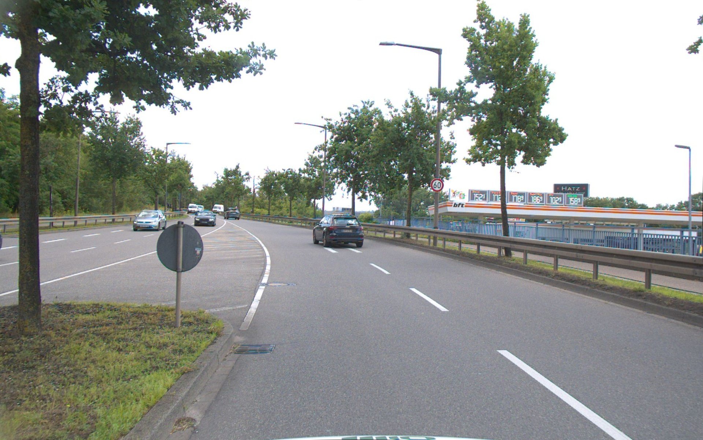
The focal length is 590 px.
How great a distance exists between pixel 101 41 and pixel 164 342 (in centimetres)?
316

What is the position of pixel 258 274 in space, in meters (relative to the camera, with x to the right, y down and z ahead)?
(-2.68, 1.49, 16.08)

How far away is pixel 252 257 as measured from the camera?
845 inches

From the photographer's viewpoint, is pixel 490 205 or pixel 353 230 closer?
pixel 353 230

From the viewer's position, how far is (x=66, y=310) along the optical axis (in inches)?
358

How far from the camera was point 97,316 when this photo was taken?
8.52 metres

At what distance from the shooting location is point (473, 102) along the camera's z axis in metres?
19.6

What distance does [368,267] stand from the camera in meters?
17.9

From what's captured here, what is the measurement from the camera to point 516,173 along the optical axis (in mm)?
19452

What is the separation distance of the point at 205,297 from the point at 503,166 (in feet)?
34.8

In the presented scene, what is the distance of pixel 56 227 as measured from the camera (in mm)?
44991

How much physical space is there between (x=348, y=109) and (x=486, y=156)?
24229mm

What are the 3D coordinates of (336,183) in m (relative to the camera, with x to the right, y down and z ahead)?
(-1.59, -2.45, 45.76)

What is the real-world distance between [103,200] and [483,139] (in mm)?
55108

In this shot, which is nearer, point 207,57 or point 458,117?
point 207,57

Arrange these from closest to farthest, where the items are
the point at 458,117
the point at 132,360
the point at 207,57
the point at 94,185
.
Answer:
the point at 132,360
the point at 207,57
the point at 458,117
the point at 94,185

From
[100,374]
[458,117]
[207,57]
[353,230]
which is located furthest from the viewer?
[353,230]

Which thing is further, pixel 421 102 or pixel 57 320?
pixel 421 102

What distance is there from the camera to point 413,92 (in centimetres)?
2992

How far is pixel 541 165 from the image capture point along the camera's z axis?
1841 cm

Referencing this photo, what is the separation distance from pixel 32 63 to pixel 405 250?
64.2 feet

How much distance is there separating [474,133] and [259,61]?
1163 cm

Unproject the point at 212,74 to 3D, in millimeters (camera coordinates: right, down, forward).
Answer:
(-2056, -1919, 8407)
